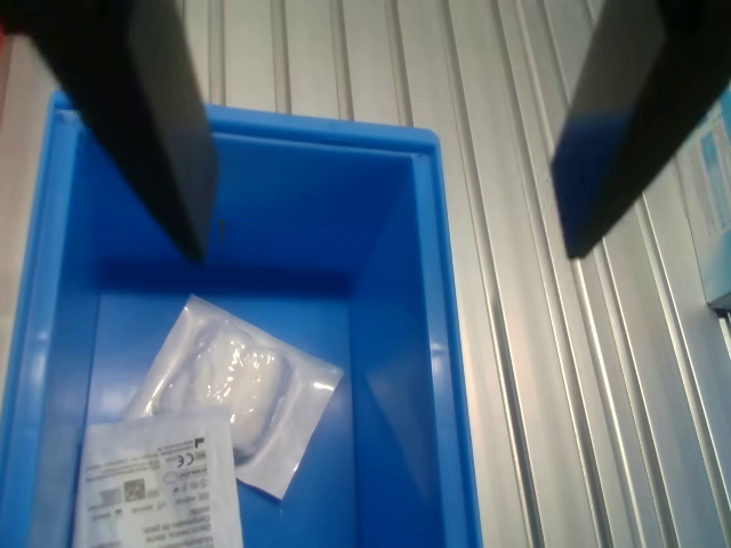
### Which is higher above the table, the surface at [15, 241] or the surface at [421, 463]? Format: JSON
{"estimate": "surface at [421, 463]"}

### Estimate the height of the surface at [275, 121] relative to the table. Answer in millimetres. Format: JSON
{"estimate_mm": 126}

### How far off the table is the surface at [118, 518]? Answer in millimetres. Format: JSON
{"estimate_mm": 39}

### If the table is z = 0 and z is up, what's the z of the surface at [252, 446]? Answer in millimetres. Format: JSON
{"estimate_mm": 20}

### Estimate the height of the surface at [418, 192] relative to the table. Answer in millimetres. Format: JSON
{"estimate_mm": 120}

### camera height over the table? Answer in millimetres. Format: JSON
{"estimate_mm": 354}

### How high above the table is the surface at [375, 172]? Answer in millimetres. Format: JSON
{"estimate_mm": 109}

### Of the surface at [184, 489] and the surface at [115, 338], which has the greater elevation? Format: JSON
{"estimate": "surface at [184, 489]"}

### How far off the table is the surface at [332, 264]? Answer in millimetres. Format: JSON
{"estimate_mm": 18}

